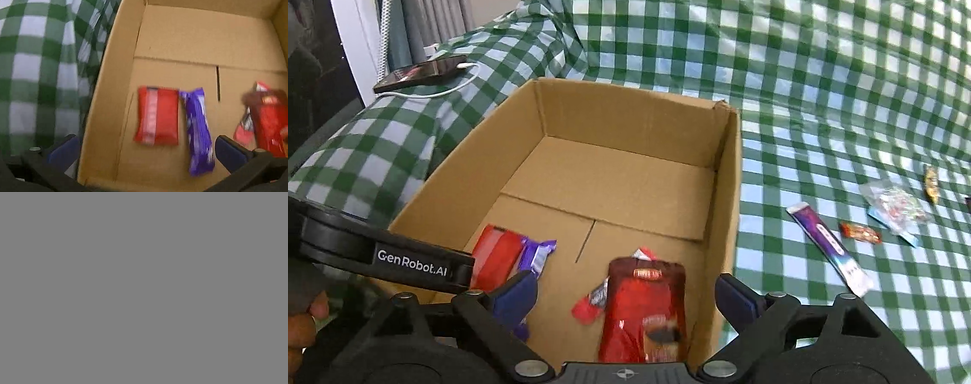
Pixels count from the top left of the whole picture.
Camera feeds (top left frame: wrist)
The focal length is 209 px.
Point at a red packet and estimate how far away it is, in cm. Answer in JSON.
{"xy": [157, 116], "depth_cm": 27.3}
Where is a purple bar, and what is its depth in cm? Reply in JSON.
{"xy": [198, 131], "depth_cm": 24.4}
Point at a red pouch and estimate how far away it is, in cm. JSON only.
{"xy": [275, 123], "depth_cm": 25.1}
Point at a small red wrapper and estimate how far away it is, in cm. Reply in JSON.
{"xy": [244, 131], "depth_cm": 25.9}
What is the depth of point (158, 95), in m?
0.288
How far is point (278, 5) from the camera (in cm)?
32.4
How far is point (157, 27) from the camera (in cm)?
36.2
